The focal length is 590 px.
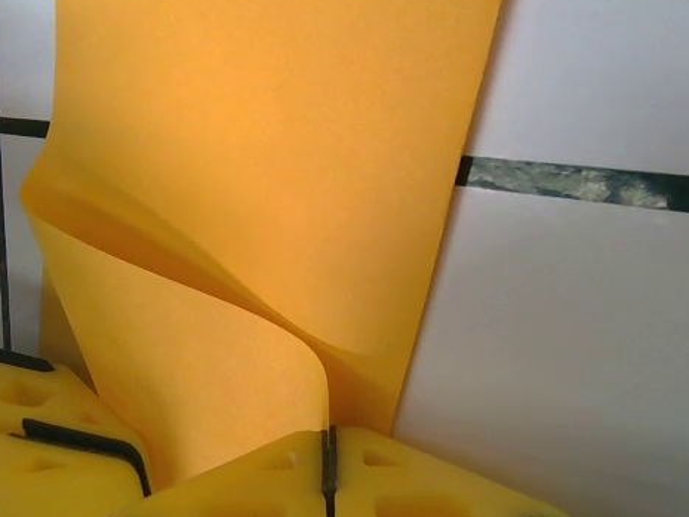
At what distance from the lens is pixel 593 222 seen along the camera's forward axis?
0.072 m

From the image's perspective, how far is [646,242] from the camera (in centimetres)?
6.9

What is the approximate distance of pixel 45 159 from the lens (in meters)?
0.127

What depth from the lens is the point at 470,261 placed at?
0.265 ft

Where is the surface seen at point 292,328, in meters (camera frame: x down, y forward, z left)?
(0.012, 0.098, 0.009)

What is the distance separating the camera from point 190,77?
10.1 centimetres

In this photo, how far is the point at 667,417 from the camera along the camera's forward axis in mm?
71

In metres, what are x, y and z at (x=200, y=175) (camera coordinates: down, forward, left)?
(-0.015, 0.103, 0.026)

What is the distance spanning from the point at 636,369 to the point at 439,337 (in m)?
0.025

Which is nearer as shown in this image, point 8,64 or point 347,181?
point 347,181

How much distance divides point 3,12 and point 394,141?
0.352 feet

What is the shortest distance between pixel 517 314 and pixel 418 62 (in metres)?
0.036

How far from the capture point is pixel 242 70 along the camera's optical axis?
0.095 m

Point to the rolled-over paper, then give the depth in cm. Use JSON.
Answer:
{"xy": [291, 107], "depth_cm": 9.1}

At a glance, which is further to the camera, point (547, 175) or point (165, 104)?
point (165, 104)

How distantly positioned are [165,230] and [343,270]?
0.040m

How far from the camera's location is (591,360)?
0.244ft

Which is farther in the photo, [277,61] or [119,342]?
[119,342]
